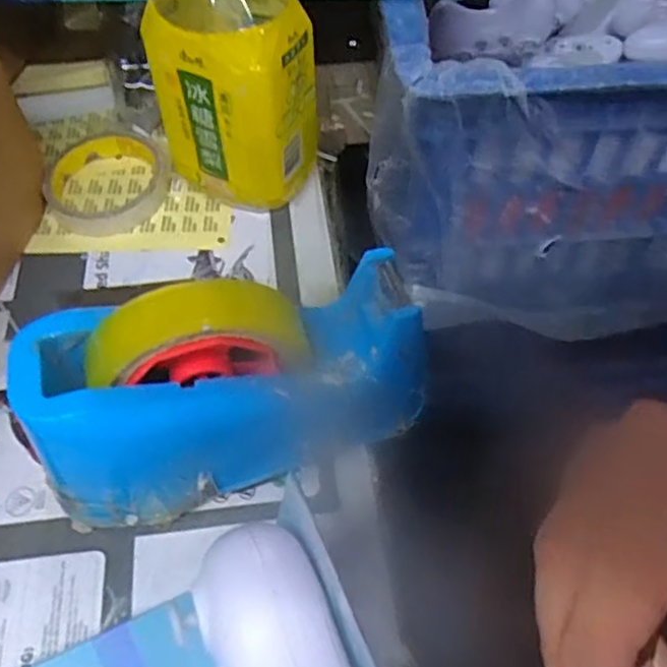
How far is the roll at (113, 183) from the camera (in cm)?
49.5
